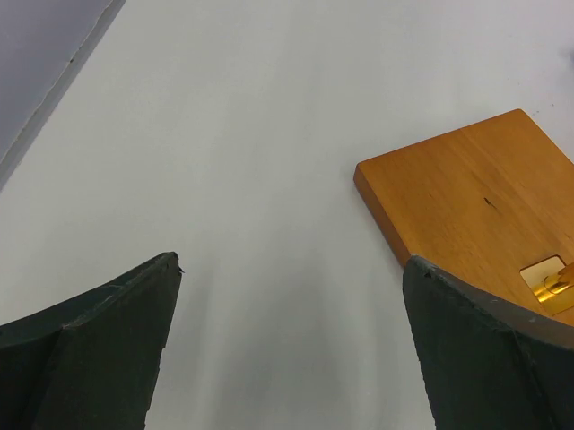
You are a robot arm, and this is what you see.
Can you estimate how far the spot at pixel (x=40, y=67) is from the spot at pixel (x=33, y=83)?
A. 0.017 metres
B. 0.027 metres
A. 0.017 metres
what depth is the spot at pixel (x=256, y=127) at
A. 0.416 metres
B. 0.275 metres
B. 0.275 metres
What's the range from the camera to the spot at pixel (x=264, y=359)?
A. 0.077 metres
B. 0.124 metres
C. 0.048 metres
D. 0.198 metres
D. 0.198 metres
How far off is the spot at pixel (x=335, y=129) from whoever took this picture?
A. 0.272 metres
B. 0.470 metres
A. 0.272 metres
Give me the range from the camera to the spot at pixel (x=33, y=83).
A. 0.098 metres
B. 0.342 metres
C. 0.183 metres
B. 0.342 metres
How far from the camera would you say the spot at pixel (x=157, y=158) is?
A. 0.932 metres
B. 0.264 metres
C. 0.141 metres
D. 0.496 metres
B. 0.264 metres
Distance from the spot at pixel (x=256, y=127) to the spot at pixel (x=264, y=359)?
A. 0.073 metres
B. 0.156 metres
B. 0.156 metres
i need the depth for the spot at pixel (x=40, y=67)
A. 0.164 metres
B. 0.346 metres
B. 0.346 metres
